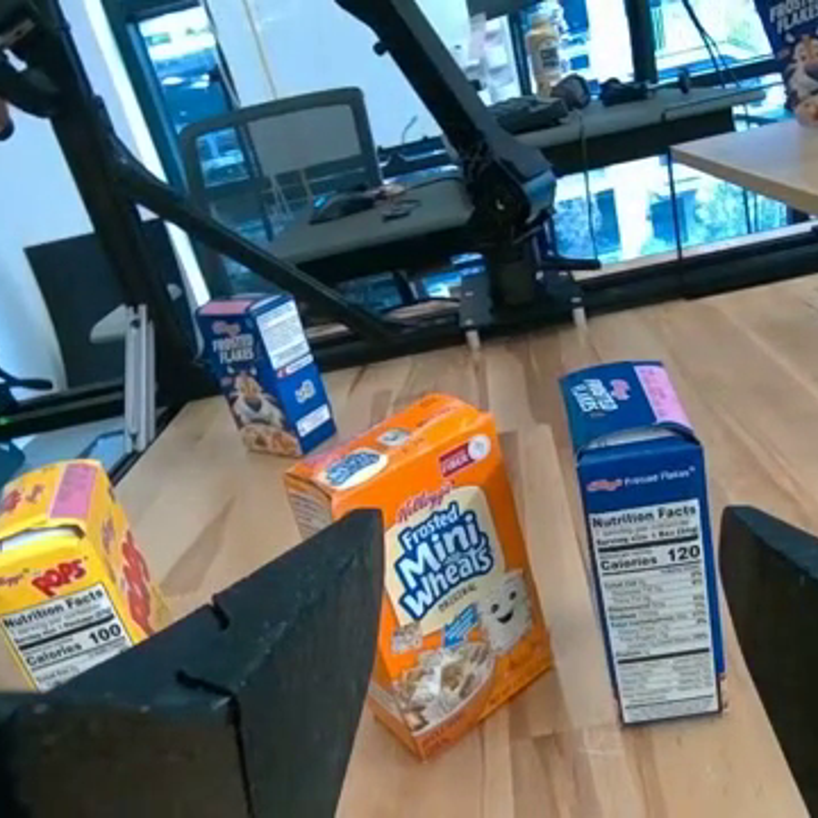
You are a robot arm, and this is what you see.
What distance separates the blue box at <641, 535> from the camera? Answer in a sentence. Answer: The blue box at <641, 535> sits about 24.6cm away.
What distance separates the orange box at <421, 594> from the camera? Answer in a sentence. Answer: The orange box at <421, 594> sits about 27.4cm away.
What's the sideways correction so the jaws line up with the blue box at <641, 535>? Tell me briefly. Answer: 3.8cm to the right, approximately.
How far should you strafe to line up with the orange box at <421, 594>? Answer in a sentence. Answer: It comes to 3.8cm to the left.
Vertical misalignment, gripper frame, to the orange box at <421, 594>: how much and which way? Answer in a sentence. Answer: Moving 10.4cm down aligns it.
